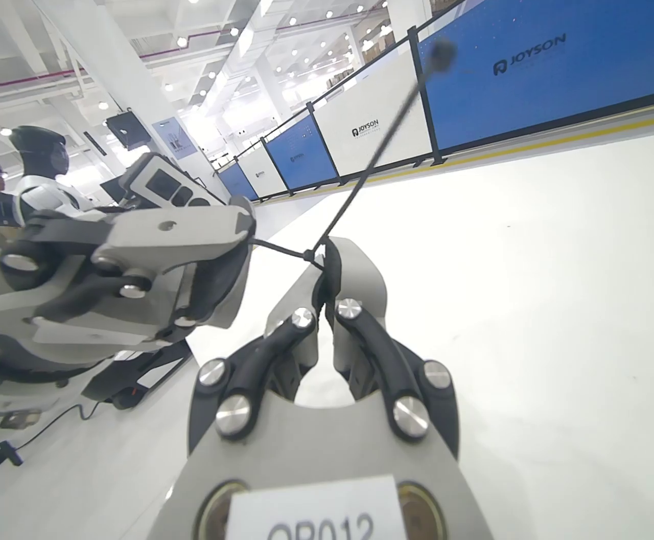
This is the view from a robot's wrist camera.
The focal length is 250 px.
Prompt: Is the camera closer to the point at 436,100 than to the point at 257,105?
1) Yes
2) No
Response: 1

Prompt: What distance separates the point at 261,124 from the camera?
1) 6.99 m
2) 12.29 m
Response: 1

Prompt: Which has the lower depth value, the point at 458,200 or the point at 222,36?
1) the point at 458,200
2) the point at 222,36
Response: 1

